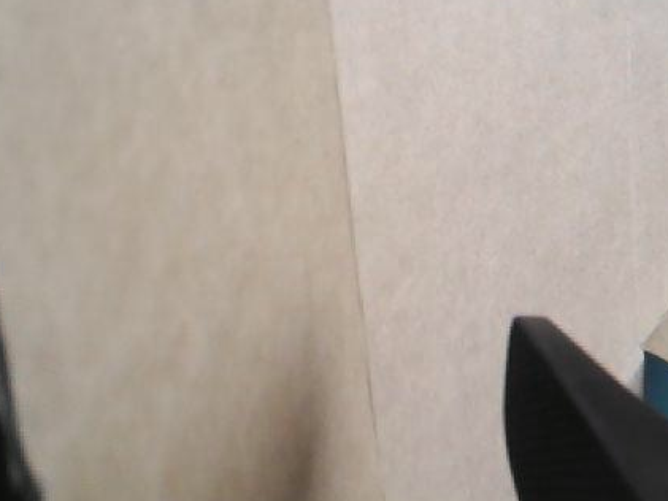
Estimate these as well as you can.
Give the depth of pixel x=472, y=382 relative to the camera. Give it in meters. It's about 0.187 meters away.
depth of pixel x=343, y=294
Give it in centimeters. Maybe 13.7 centimeters.
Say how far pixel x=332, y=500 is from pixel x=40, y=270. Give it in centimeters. Somewhere around 7.7 centimeters.
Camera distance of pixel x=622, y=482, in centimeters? Estimated at 7.6 centimeters.
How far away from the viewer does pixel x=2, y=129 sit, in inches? 3.2 inches.
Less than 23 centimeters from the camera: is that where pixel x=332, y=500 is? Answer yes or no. yes
